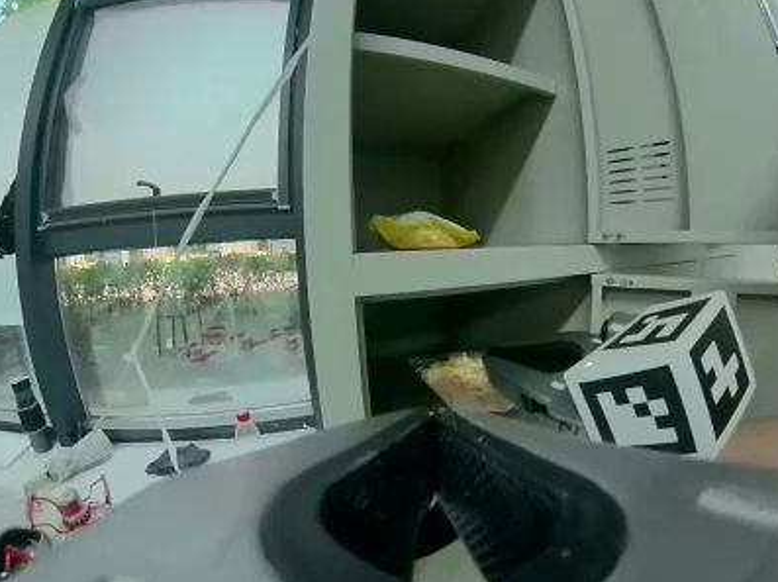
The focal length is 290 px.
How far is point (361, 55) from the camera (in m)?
0.246
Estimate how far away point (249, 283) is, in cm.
83.5
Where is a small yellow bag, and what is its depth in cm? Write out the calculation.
Location: (416, 230)
Edge pixels: (371, 231), (471, 231)
Size in pixels = 471 - 371 = 100 px
Physical size ≈ 12.3 cm
Depth = focal length × physical size / size in pixels = 290 × 12.3 / 100 = 35.7 cm
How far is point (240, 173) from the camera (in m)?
0.757
